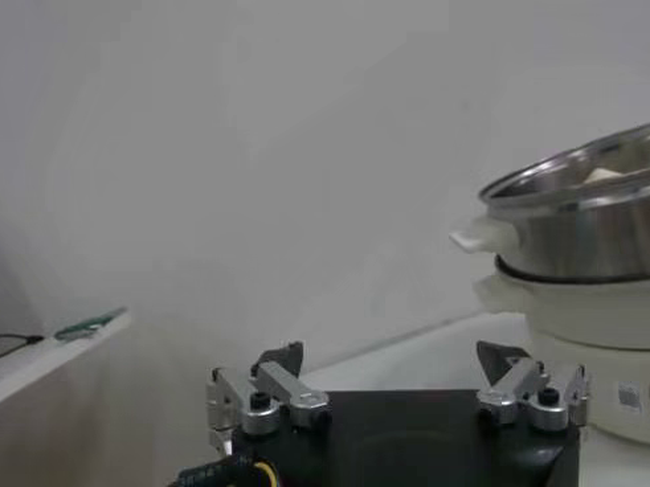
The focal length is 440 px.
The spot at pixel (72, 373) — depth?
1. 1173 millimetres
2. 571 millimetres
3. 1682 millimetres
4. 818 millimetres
4.
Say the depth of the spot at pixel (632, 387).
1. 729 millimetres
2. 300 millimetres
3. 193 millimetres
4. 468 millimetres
2.
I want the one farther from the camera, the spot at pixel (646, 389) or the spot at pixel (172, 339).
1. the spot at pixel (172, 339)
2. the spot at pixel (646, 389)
1.
